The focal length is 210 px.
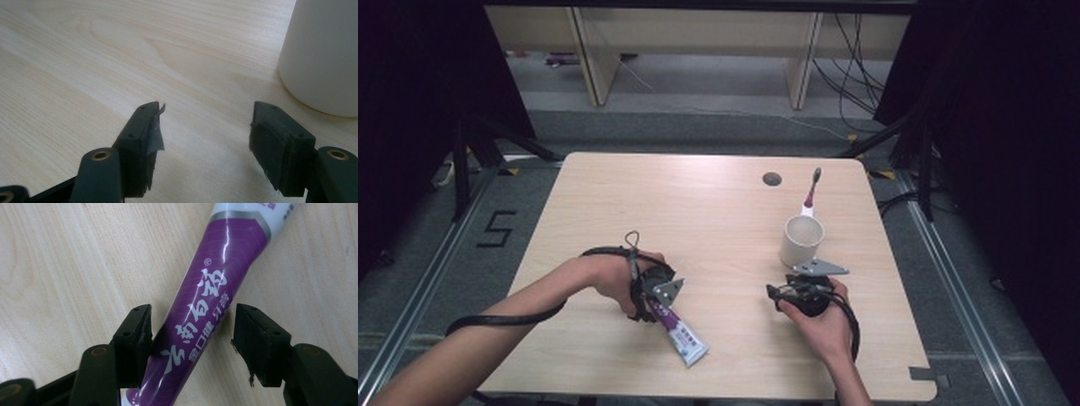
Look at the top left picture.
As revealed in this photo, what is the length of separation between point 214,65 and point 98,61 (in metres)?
0.097

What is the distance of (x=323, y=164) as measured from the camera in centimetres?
5.9

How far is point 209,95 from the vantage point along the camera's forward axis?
0.146 m

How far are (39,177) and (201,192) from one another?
10.0cm

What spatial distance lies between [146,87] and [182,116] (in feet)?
0.123

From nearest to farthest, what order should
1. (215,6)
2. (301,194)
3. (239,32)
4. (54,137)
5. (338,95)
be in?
(301,194), (338,95), (54,137), (239,32), (215,6)

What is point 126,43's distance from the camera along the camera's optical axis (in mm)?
188

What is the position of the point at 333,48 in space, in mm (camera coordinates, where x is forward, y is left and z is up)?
(91, -69, 24)

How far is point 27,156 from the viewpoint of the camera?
0.460 feet

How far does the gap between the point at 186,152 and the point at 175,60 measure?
7.7 centimetres

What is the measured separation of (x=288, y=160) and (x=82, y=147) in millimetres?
121

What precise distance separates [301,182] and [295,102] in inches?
3.03

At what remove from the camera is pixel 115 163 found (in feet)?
0.201

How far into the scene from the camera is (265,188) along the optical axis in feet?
0.357

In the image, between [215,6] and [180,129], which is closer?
[180,129]

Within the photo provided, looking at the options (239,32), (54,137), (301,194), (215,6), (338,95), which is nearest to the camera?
(301,194)

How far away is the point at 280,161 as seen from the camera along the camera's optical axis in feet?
0.234

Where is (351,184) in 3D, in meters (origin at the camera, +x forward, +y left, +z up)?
(0.051, -0.044, -0.021)

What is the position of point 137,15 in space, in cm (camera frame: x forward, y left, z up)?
(20.9, 4.1, 8.5)

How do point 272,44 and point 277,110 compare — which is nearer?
point 277,110

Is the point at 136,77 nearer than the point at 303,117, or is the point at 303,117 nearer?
the point at 303,117

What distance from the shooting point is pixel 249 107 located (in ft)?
0.447

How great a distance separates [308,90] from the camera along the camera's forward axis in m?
0.118
